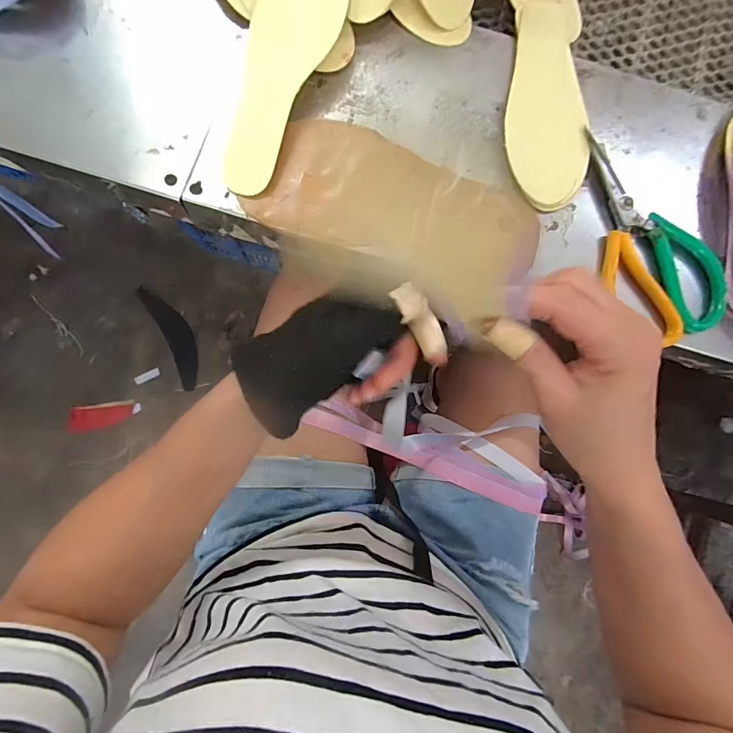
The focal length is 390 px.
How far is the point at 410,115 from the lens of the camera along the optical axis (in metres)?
0.344

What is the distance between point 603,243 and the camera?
337mm

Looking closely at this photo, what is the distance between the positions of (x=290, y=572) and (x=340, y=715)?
157mm

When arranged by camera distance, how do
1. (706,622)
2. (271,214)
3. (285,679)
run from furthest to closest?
(271,214), (706,622), (285,679)

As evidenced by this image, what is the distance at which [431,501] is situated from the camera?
0.425 m

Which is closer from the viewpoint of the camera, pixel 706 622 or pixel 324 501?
pixel 706 622

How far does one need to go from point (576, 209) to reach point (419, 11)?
218 mm

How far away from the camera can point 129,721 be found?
151 mm

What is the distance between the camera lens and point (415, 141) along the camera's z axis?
1.111ft

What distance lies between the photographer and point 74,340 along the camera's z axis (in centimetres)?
100.7

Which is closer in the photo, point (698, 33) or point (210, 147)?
point (210, 147)

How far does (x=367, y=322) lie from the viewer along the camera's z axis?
0.210 m

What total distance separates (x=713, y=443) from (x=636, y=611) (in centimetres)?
120.1

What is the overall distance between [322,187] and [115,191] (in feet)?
0.591

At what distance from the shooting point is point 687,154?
35.9 cm

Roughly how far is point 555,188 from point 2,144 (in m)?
0.465

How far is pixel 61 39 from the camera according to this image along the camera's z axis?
0.339 meters

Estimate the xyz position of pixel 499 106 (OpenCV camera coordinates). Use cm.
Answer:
(11.5, -22.5, 34.5)

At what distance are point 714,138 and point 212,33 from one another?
0.457 metres

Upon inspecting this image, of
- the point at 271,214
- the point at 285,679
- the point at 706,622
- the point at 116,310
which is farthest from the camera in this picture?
the point at 116,310

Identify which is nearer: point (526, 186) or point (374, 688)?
point (374, 688)

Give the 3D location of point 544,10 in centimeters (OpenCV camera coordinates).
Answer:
(16.3, -32.7, 36.8)

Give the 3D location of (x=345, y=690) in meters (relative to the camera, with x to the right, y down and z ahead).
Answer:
(-0.009, 0.139, 0.166)
